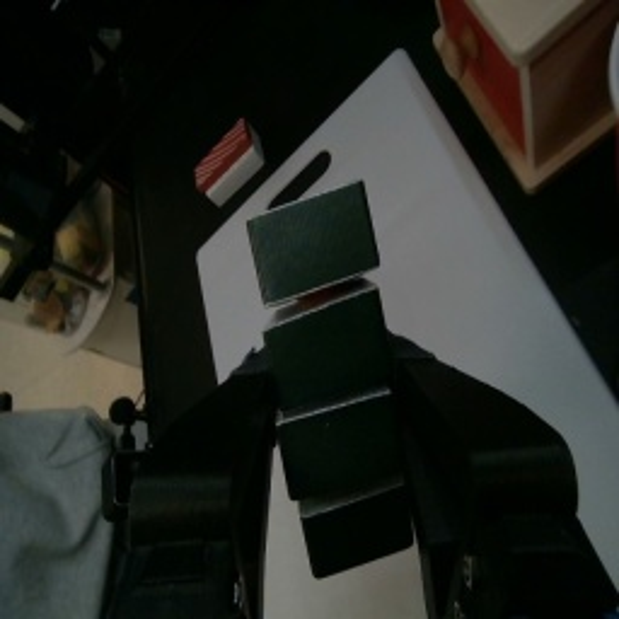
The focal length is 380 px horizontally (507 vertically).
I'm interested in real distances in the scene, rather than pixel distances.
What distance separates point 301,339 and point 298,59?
40.0 centimetres

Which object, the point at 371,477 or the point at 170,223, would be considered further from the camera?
the point at 170,223

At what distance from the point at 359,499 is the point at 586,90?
0.23m

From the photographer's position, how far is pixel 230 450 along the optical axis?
0.08 metres

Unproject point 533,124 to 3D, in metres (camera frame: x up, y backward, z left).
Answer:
(0.084, -0.227, -0.134)

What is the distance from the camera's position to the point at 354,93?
0.38 m

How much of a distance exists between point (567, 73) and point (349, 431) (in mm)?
208

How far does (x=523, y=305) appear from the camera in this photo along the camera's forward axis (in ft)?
0.82

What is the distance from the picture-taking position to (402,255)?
12.07 inches

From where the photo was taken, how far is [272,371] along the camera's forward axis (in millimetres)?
104

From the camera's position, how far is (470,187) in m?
0.29

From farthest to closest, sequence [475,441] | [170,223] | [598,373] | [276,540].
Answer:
1. [170,223]
2. [276,540]
3. [598,373]
4. [475,441]

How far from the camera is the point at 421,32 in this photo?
0.35 meters

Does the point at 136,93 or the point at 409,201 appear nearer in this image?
the point at 409,201

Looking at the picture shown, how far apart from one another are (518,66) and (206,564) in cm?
21.6

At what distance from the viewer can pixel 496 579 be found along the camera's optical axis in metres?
0.07

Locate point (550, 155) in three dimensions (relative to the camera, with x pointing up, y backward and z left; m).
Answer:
(0.078, -0.252, -0.160)

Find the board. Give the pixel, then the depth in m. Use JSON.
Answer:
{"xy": [496, 267], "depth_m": 0.266}

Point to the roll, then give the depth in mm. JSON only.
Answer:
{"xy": [322, 363], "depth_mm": 103}
